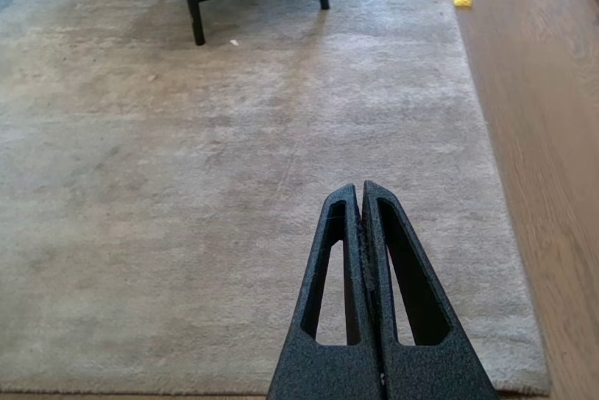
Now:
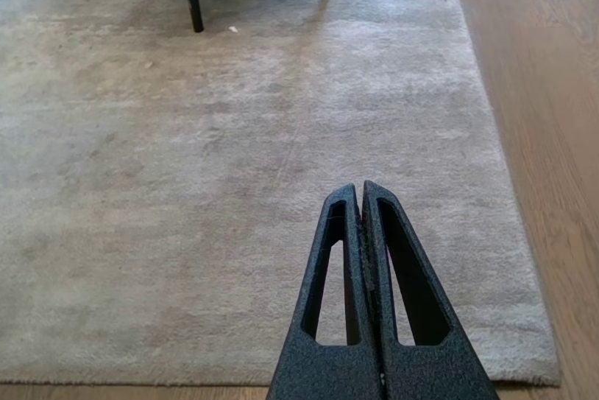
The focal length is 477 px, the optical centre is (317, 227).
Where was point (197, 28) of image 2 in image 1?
[199, 41]
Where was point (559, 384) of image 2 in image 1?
[548, 394]
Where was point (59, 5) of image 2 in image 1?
[63, 17]
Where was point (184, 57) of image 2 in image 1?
[186, 70]
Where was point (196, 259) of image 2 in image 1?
[199, 271]
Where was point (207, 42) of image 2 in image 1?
[208, 55]
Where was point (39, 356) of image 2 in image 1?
[48, 366]
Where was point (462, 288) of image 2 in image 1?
[456, 300]
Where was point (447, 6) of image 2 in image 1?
[443, 20]
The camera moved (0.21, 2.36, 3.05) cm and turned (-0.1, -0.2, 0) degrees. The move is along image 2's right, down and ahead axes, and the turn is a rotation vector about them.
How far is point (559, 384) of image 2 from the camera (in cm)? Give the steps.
In image 1: (548, 394)
Lens distortion: small
Without the rotation = (548, 394) rotated by (0.1, 0.2, 0) degrees = (550, 393)
Disparity in x = 550 - 559 = -9 px, too small to triangulate
Estimated depth ≈ 70.8 cm
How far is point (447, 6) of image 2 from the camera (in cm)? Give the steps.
In image 1: (443, 20)
Lens distortion: small
Without the rotation = (443, 20) rotated by (0.1, 0.2, 0) degrees = (445, 19)
Disparity in y = 19 - 6 = 13 px
Pixels from centre = 19 - 227 = -208 px
Depth = (focal length * move down - pixels from centre * move ahead) / disparity = (477 * 2.36 - (-208) * 3.05) / 13 = (1125.72 - (-634.4)) / 13 = 1760.12 / 13 = 135.4 cm
